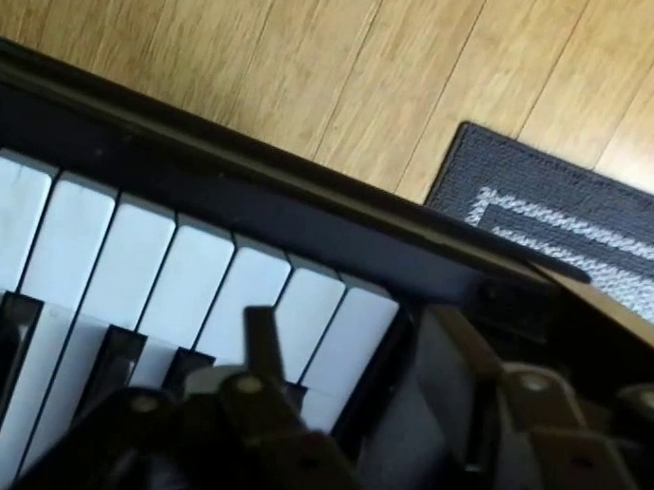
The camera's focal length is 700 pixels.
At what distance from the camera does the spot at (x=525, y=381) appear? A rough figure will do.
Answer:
around 13 centimetres
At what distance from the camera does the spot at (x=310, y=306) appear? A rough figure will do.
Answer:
around 28 centimetres
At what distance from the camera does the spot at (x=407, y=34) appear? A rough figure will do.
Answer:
around 104 centimetres
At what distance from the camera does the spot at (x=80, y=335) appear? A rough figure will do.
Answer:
around 26 centimetres
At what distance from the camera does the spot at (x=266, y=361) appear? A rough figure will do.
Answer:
around 14 centimetres
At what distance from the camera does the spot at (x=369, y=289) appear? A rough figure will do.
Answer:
around 29 centimetres
